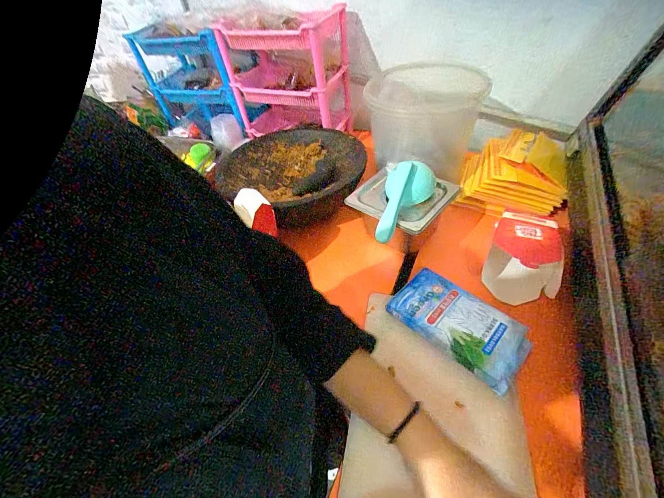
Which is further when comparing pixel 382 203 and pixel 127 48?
pixel 127 48

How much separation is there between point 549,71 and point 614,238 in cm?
53.2

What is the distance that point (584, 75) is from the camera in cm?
74.8

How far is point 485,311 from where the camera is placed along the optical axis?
19.20 inches

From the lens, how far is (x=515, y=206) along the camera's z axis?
2.211 ft

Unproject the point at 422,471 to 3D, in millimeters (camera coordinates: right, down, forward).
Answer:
(71, 174, 236)

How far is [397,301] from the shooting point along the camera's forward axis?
51.3cm

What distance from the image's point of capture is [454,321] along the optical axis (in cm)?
47.4

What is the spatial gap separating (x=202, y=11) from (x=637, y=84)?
1140 millimetres

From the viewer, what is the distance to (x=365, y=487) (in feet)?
1.25

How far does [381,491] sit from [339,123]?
39.60 inches

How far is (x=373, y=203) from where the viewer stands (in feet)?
1.94

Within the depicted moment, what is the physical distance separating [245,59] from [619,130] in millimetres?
1088

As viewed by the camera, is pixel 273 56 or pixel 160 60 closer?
pixel 273 56

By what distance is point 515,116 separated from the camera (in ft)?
2.76

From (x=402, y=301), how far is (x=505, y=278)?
8.70 inches

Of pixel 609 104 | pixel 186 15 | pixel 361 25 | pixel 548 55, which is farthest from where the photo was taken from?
pixel 186 15

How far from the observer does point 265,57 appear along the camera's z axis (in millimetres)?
981

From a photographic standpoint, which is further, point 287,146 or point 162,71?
point 162,71

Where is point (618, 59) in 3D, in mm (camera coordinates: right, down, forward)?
(693, -458, 731)

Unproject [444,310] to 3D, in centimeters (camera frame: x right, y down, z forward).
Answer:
(18.3, 10.0, 49.1)

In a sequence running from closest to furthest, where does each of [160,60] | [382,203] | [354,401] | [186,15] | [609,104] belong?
1. [354,401]
2. [382,203]
3. [609,104]
4. [186,15]
5. [160,60]

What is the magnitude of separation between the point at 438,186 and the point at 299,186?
0.32m
